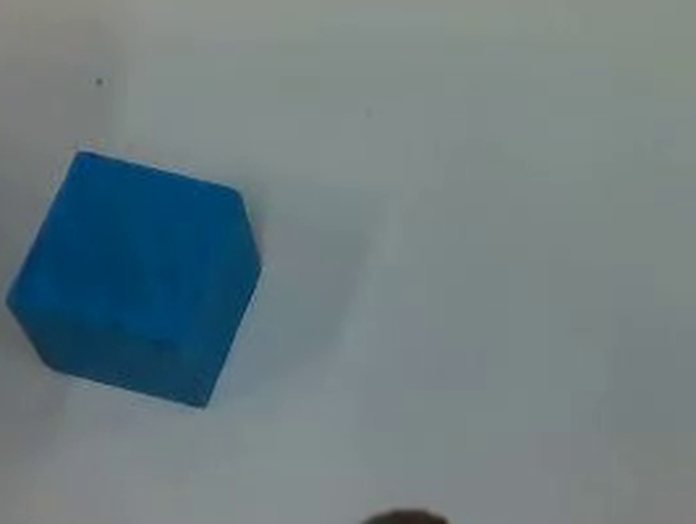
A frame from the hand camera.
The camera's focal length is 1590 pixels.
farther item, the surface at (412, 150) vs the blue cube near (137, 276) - the surface at (412, 150)
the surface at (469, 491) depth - 17.9 in
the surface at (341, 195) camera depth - 19.8 in
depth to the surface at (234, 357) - 18.9 in
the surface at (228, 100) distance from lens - 20.6 in
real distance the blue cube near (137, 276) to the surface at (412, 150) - 4.3 in
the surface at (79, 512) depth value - 18.2 in
